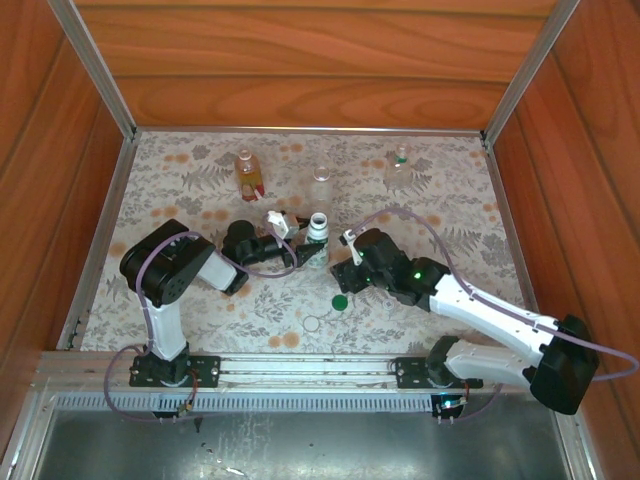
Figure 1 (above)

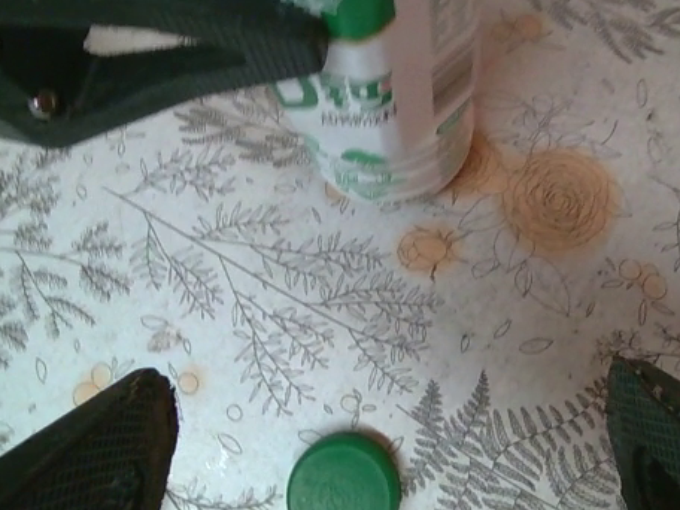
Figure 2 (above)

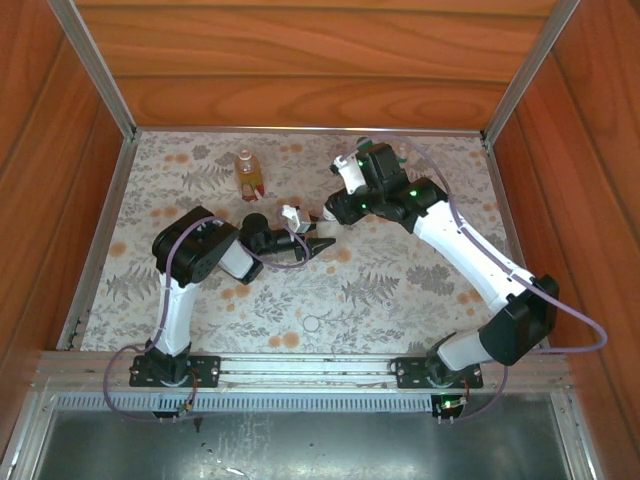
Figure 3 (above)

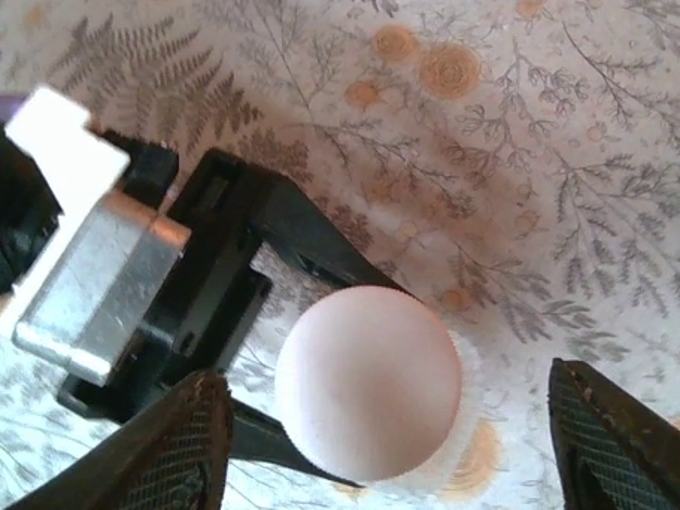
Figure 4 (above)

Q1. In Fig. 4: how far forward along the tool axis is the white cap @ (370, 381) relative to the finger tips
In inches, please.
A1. 0.8

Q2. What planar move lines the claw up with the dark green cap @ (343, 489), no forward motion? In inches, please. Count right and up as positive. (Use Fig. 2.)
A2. (-0.6, -4.5)

